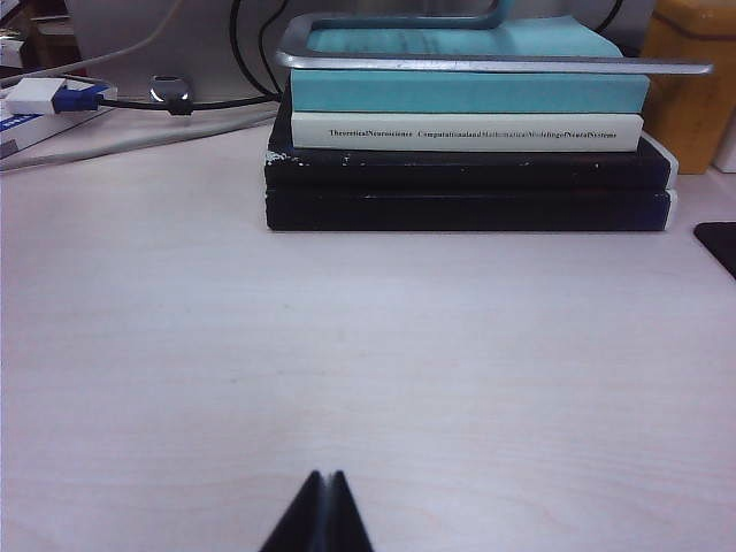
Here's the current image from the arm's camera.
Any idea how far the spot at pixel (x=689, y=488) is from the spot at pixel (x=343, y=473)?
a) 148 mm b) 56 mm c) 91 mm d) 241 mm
a) 148 mm
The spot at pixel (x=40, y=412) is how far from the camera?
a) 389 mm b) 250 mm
b) 250 mm
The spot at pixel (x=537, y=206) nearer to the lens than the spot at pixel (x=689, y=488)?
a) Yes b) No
b) No
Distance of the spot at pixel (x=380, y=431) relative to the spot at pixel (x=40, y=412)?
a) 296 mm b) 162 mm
b) 162 mm
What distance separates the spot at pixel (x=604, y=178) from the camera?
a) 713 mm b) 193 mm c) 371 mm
c) 371 mm
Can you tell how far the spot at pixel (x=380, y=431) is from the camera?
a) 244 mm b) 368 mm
a) 244 mm
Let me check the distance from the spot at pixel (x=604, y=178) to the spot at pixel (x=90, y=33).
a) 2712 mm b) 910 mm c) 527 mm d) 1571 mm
c) 527 mm
